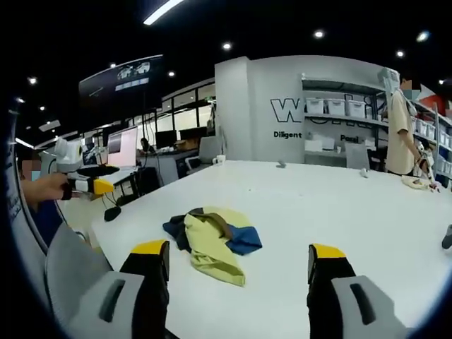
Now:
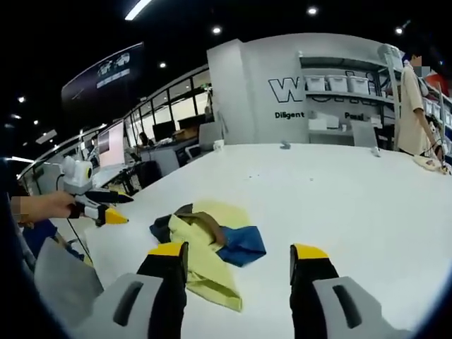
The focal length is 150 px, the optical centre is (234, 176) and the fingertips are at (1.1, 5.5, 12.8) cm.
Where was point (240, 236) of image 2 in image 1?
[241, 233]
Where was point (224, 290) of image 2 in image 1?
[231, 271]
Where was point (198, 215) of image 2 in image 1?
[210, 215]
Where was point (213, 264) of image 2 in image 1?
[223, 252]
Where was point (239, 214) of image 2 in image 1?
[241, 217]
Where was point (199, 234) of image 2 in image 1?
[211, 229]
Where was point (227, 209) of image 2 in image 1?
[232, 213]
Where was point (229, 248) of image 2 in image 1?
[234, 241]
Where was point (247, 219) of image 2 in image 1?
[247, 221]
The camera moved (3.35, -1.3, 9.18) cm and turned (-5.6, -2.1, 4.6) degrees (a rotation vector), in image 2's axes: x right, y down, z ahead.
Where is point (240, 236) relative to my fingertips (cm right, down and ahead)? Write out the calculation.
Match in image 1: (241, 233)
Lens distortion: small
With the camera's turn undone = (241, 233) rotated by (5.6, 2.1, -4.6) degrees = (250, 216)
Shift in y = 216 - 236 = -20 px
Pixels from centre = 216 - 176 = 40 px
Depth = (focal length * move down - pixels from centre * move ahead) / shift = (150 * (-1.3) - 40 * 9.18) / (-20) = (-195 - 367.2) / (-20) = -562.2 / (-20) = 28.1 cm
Right of the camera ≈ 1.1 cm
Down from the camera ≈ 11.8 cm
Offset = (right, down, depth) - fingertips = (1.1, 11.8, 28.1) - (1.1, 5.5, 12.8) = (0.0, 6.3, 15.3) cm
Between the fingers? no
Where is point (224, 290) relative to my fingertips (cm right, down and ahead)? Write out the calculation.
Match in image 1: (231, 271)
Lens distortion: too large to triangulate
Estimated depth ≈ 17.9 cm
Right of the camera ≈ -1.5 cm
Down from the camera ≈ 17.3 cm
Offset = (right, down, depth) - fingertips = (-1.5, 17.3, 17.9) - (1.1, 5.5, 12.8) = (-2.6, 11.8, 5.1) cm
Between the fingers? no
